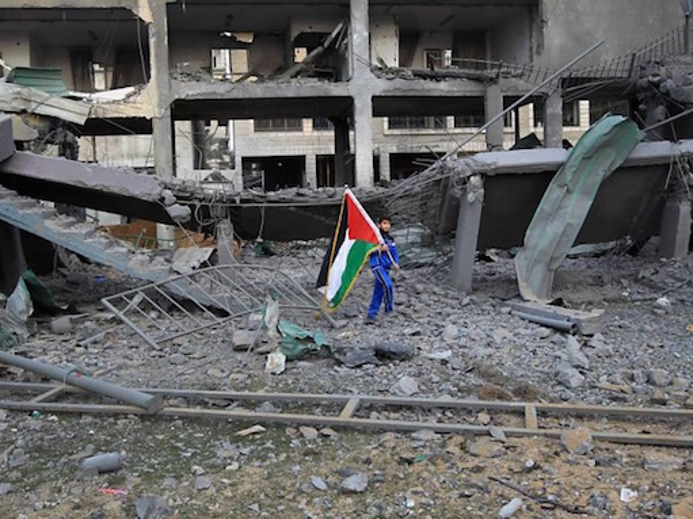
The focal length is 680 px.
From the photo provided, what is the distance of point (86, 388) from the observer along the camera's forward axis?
5849 mm

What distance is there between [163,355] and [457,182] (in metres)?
5.20

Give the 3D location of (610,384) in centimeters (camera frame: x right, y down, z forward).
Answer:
(254, 120, 663)

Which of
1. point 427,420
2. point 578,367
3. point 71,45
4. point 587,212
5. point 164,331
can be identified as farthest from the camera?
point 71,45

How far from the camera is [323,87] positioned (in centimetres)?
2086

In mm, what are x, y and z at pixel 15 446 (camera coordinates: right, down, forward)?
(-2567, 1452, 5177)

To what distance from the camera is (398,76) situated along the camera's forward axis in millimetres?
21407

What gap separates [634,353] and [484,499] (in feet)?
13.9

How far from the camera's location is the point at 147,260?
10403 mm

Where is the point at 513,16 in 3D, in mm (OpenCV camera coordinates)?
(5862, -8546, 24169)

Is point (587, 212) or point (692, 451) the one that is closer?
point (692, 451)

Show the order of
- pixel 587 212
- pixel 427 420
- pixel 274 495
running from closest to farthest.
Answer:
pixel 274 495 → pixel 427 420 → pixel 587 212

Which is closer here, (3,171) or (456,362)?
(456,362)

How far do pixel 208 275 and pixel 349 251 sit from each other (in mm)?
2555

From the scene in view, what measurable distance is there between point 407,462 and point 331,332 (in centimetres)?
417

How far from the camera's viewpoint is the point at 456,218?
11.3m

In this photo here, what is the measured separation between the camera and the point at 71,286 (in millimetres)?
13204

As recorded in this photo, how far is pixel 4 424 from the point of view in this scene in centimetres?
563

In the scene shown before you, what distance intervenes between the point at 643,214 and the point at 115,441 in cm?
1012

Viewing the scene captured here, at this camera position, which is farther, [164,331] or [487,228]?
[487,228]

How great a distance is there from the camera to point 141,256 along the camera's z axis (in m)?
10.4

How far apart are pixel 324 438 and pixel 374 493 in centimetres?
101

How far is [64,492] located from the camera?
4.39 m
